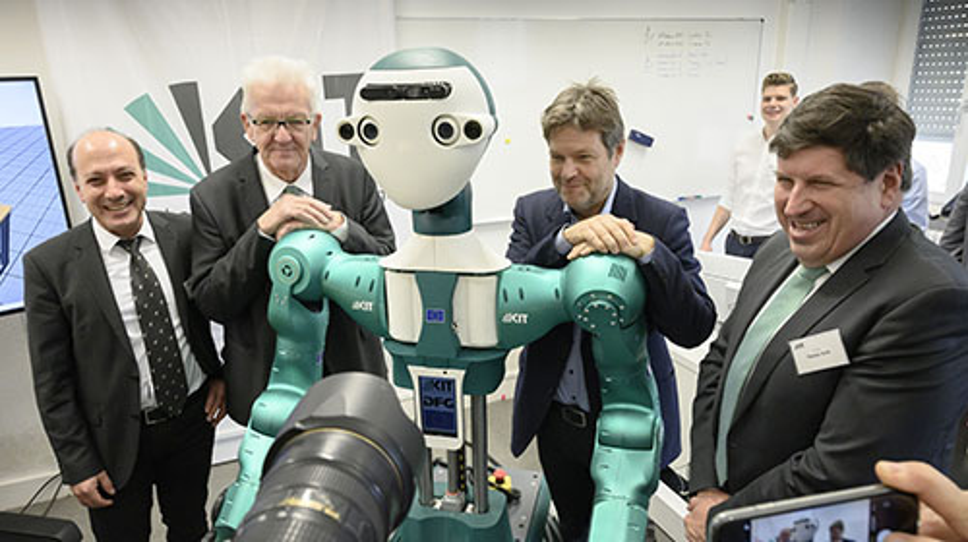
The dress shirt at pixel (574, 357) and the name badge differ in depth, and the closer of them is the name badge.
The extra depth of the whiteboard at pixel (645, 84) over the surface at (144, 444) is 5 ft.
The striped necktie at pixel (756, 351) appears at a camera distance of 4 ft.
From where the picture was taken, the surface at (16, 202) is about 7 ft away.
